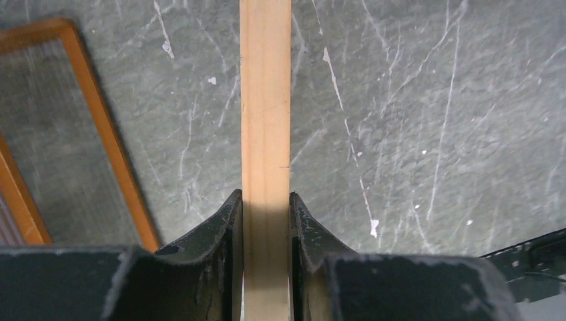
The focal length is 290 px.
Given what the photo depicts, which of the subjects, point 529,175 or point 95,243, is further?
point 529,175

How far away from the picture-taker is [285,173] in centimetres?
11.7

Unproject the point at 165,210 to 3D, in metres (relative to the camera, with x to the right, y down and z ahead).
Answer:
(-0.188, 0.077, 0.463)

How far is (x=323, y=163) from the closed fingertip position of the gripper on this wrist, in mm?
332

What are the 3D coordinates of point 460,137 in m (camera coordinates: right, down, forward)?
(0.304, -0.042, 0.485)

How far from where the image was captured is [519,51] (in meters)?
0.469

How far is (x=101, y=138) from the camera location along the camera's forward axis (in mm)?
415

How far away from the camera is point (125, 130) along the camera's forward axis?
438mm

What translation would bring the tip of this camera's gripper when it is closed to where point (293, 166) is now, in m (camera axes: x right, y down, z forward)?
(0.024, -0.010, 0.320)

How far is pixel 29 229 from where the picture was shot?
294 mm

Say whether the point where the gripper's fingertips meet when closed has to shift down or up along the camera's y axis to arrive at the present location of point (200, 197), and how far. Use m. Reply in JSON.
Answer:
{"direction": "down", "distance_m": 0.039}

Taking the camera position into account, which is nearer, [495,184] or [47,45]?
[47,45]

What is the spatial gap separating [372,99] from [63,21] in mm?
453

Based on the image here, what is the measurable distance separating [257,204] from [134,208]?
1.270 ft

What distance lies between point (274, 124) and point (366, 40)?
39.8 centimetres

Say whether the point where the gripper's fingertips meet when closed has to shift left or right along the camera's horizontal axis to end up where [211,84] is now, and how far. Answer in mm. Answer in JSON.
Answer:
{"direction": "left", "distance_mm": 101}

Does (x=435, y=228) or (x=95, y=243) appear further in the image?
(x=435, y=228)

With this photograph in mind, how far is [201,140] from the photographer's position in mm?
450

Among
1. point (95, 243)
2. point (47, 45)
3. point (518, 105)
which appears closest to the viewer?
point (47, 45)

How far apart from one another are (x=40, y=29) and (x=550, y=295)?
0.954 metres

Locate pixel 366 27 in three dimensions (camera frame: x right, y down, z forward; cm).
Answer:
(13.0, -20.8, 44.3)

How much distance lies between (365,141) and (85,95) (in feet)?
1.397

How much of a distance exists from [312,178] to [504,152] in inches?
13.45

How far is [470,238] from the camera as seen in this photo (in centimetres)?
51.9

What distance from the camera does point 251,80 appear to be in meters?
0.113

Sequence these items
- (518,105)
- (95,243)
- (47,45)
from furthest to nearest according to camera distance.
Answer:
(518,105) > (95,243) > (47,45)

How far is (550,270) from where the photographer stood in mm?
530
